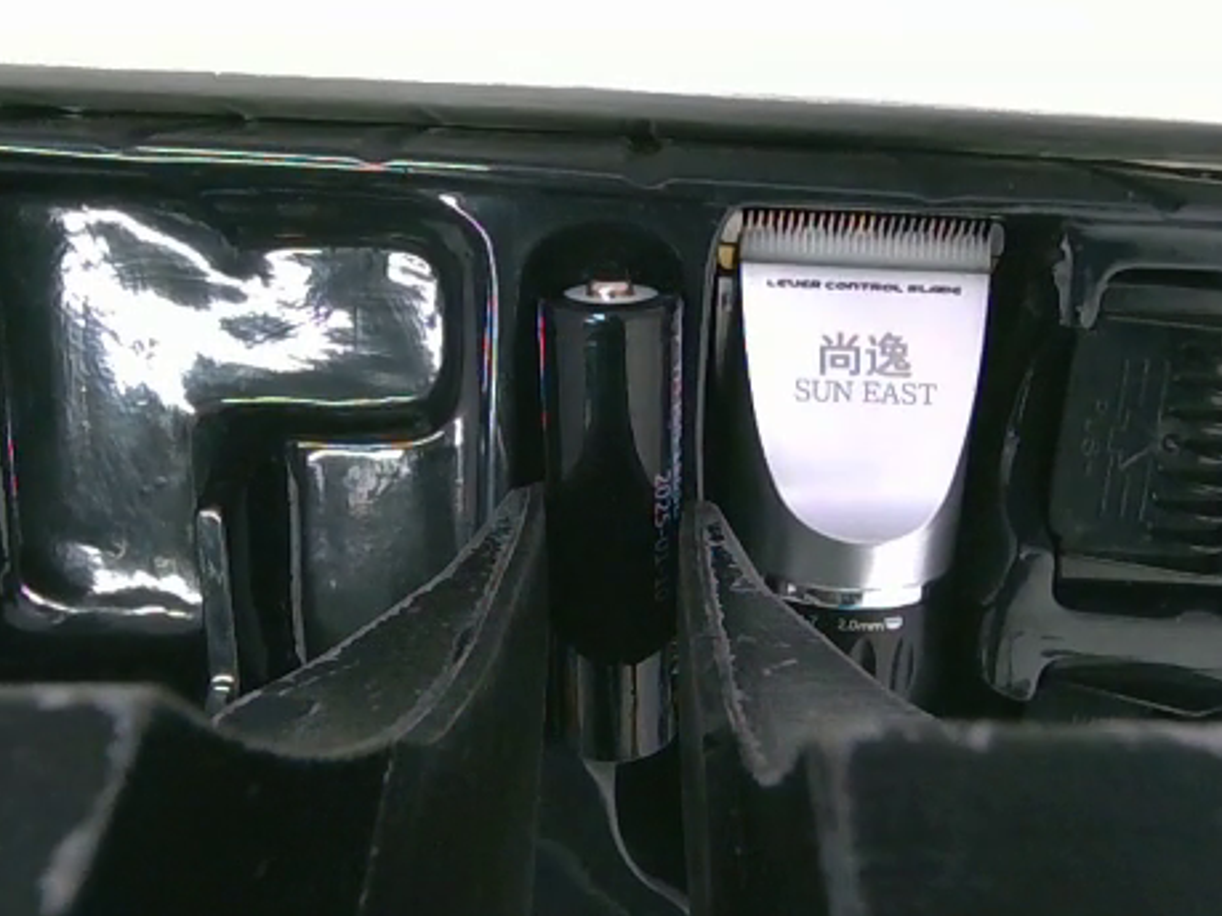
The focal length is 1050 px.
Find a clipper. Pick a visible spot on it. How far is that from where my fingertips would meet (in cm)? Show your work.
Where the fingertips would meet: pixel (623, 522), depth: about 14.9 cm
Clipper: pixel (855, 331), depth: about 15.7 cm
Ahead = object depth - fingertip depth = 15.7 - 14.9 = 0.8 cm
Right of the fingertips: about 3.5 cm
Down from the fingertips: about -2.8 cm
Total distance = sqrt(ahead^2 + right^2 + down^2) = sqrt(0.8^2 + 3.5^2 + (-2.8)^2) = 4.6 cm
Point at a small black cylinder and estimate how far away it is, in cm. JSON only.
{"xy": [611, 331], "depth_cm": 12.6}
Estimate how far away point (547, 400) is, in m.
0.132
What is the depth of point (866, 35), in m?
0.129
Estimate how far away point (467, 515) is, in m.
0.184
